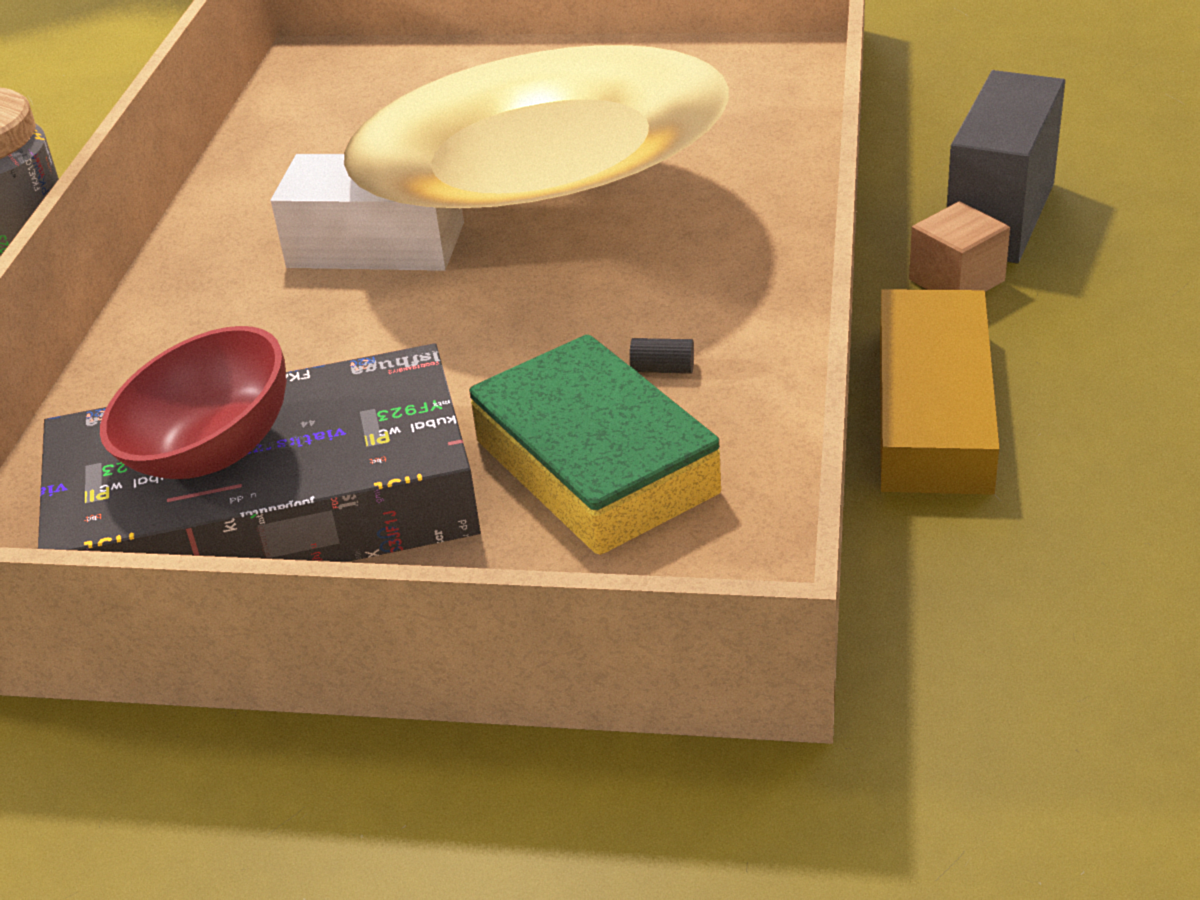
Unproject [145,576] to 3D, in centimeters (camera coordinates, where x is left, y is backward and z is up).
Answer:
(16.8, -61.9, -4.7)

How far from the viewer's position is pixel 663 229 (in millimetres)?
907

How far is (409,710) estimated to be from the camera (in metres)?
0.65

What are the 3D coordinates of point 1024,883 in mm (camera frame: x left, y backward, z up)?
(-145, -571, -148)

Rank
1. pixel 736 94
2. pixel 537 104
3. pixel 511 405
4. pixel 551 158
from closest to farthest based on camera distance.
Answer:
pixel 511 405 → pixel 551 158 → pixel 537 104 → pixel 736 94

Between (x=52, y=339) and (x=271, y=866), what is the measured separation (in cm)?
34.7

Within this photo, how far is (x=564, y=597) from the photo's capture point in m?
0.59

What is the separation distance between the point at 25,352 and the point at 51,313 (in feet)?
0.11

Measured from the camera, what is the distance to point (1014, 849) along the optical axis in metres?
0.58

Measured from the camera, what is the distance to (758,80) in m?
1.03

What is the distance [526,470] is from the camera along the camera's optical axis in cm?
73.5

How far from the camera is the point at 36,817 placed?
0.62 m

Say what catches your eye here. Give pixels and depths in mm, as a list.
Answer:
- cube [958, 250]: 816 mm

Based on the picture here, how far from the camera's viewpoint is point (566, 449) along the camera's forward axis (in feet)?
2.35

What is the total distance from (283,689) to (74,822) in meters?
0.09

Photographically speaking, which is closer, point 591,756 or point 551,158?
point 591,756

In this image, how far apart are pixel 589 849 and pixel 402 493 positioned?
181mm

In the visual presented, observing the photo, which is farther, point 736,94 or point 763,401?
point 736,94
